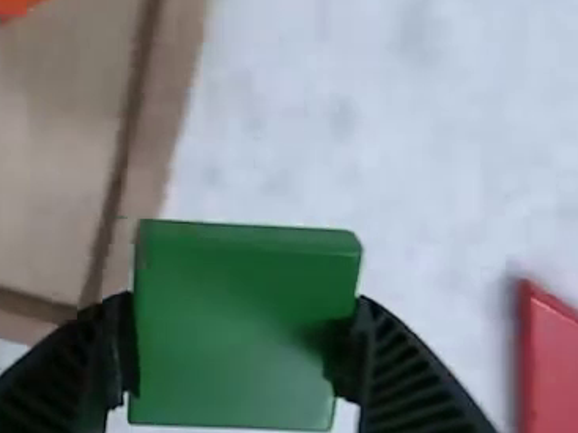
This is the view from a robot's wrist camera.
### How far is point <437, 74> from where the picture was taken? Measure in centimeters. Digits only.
15.6

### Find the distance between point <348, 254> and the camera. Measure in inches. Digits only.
4.5

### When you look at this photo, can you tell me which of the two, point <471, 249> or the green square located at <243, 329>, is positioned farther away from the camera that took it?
point <471, 249>

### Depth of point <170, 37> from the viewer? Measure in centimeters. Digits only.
14.2

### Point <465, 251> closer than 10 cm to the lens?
no

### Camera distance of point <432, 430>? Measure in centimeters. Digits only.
9.6

